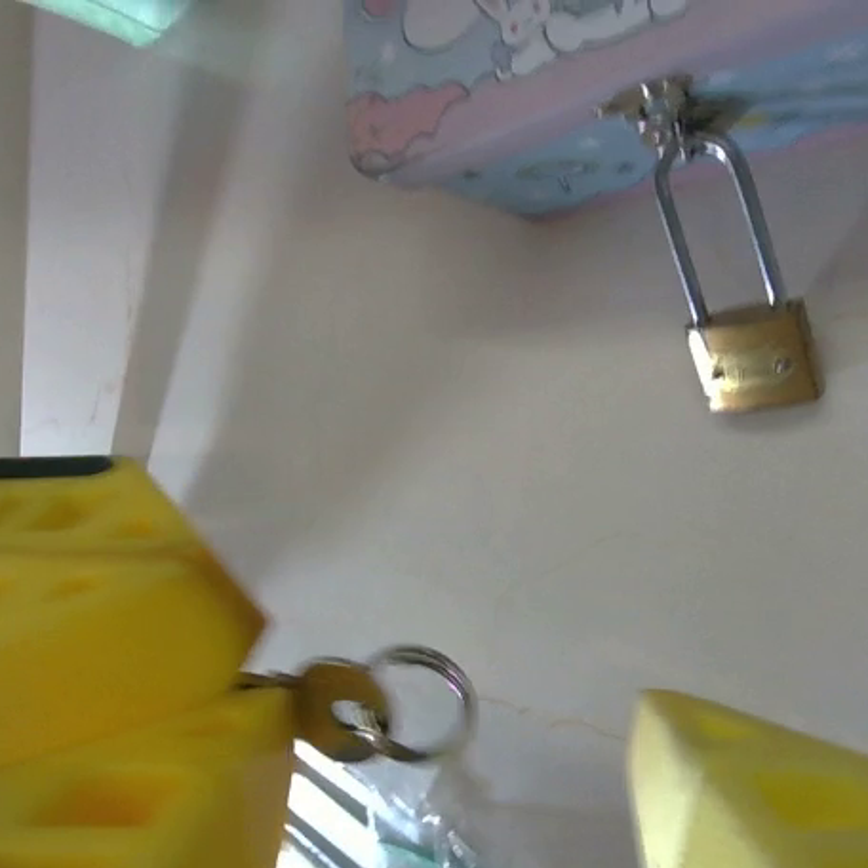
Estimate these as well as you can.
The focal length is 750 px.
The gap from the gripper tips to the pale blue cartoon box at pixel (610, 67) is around 133 millimeters.
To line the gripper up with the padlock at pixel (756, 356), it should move 75 millimeters to the right and 9 millimeters up.
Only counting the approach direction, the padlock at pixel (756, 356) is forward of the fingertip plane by 114 millimeters.
